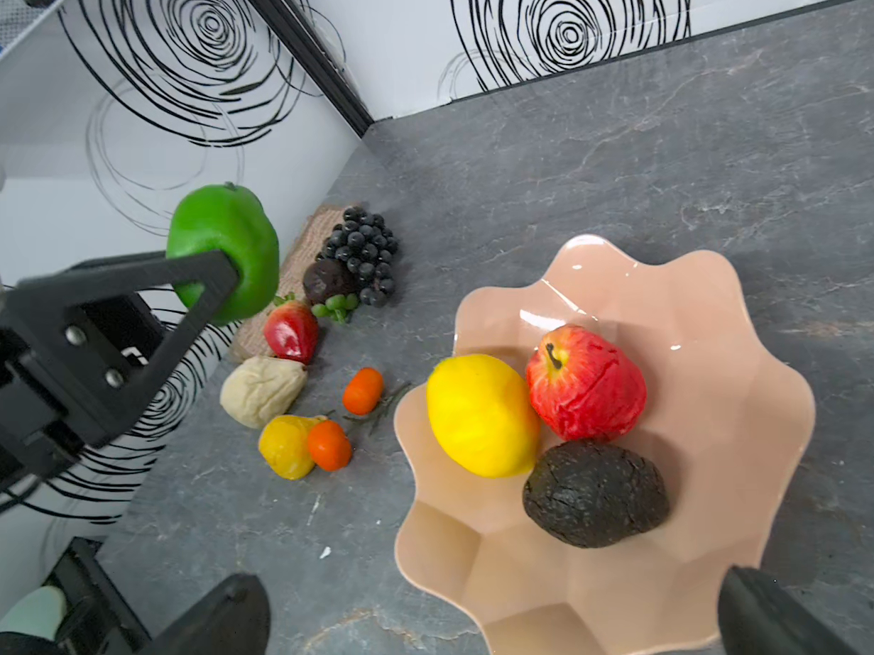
Suppose the peach fruit bowl located at 571,609 gets bumped leftward in the photo. Does that move it toward the centre?

yes

Suppose someone pokes the dark avocado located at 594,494 so it slides left in the picture; does it go away from the centre or toward the centre of the frame?

toward the centre

If a wipe transition reveals the image starting from the left edge, is the gripper revealed before or after the red apple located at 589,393?

before

Using clock directions with 12 straight ahead, is the dark avocado nearer 9 o'clock or 3 o'clock for someone behind the camera facing the same way?

3 o'clock

If the photo were a map with north at the top, would the red apple be south of the dark avocado?

no

